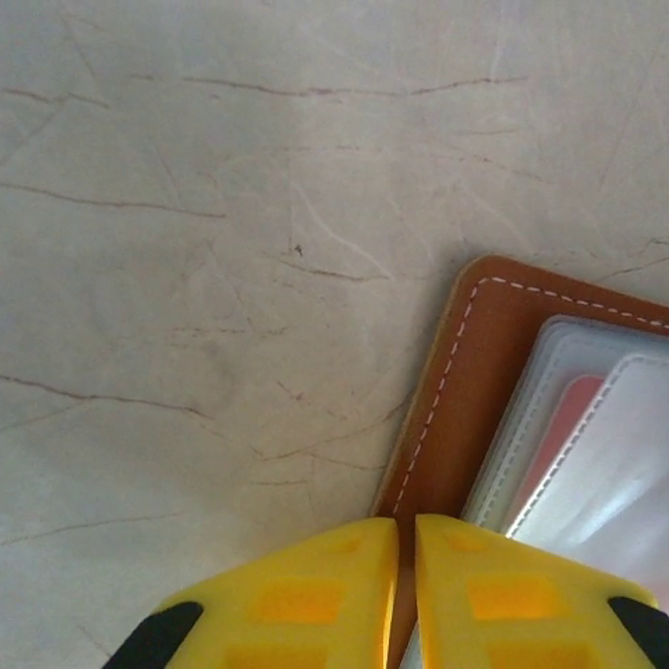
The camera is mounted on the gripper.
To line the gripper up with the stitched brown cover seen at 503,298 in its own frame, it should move 0.015 m to the right and 0.041 m up.
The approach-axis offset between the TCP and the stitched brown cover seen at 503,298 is 0.010 m.
